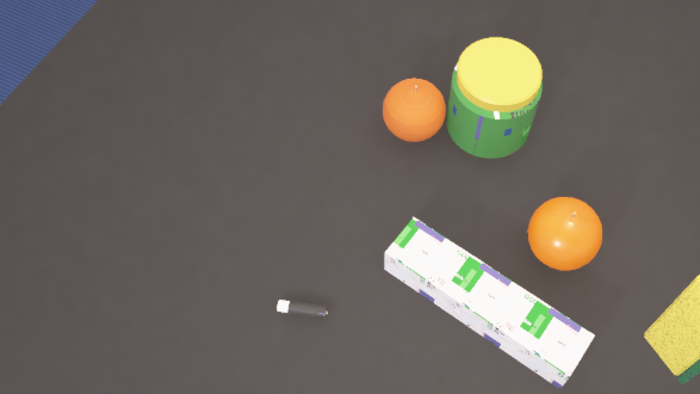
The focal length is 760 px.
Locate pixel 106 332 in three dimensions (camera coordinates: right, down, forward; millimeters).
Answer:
(-213, 119, 697)

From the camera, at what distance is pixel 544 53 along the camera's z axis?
0.835 m

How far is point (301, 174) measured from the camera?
2.521 ft

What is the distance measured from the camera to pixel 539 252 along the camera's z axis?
68.1cm

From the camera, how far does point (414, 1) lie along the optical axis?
2.874ft

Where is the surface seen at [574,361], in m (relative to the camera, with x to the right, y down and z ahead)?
(0.188, 0.138, 0.627)

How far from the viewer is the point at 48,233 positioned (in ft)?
2.448

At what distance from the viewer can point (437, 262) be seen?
2.214ft

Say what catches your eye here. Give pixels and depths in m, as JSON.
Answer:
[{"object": "box", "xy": [488, 302], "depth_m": 0.655}, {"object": "jar", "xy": [494, 97], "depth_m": 0.691}, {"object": "battery", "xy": [302, 308], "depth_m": 0.690}]

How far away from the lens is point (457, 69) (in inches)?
27.99

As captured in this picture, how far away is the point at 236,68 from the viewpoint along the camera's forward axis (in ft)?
2.739
